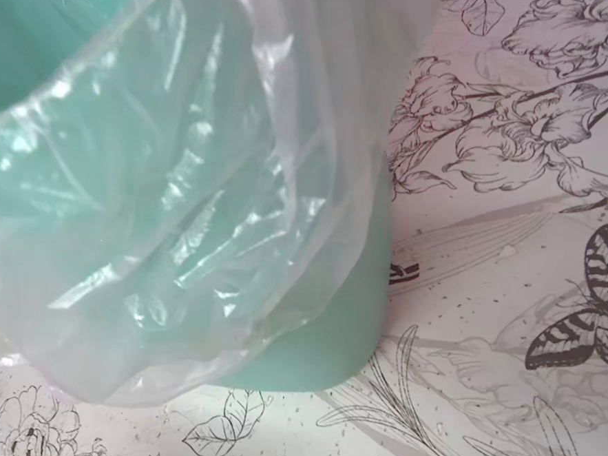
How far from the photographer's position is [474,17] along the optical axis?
0.412m

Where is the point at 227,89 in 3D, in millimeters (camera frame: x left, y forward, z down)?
(15, 89, -24)

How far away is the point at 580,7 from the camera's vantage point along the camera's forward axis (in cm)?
38.5

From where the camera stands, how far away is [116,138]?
0.083 meters

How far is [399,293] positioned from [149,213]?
244 millimetres

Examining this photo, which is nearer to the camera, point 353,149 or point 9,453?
point 353,149

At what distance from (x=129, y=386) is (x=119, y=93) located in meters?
0.098

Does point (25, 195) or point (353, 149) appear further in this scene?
point (353, 149)

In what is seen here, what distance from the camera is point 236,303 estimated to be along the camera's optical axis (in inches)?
4.89

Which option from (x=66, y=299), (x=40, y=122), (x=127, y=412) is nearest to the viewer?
(x=40, y=122)

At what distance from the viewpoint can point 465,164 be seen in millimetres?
351

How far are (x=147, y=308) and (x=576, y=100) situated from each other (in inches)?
12.96

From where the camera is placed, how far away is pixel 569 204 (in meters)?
0.317

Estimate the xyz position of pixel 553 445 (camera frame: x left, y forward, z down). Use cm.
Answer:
(-12.4, 25.7, 10.5)

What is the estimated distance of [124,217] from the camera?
0.313 ft

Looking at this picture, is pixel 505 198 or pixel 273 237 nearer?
pixel 273 237

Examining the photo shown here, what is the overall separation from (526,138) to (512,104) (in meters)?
0.030

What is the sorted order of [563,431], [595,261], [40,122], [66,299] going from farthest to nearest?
[595,261] > [563,431] > [66,299] > [40,122]

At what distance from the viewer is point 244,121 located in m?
0.094

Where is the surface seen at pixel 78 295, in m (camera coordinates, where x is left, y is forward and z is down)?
(0.056, 0.106, 0.015)

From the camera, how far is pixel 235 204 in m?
0.106

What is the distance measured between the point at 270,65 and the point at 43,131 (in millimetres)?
43

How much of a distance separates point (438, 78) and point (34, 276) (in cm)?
35.8
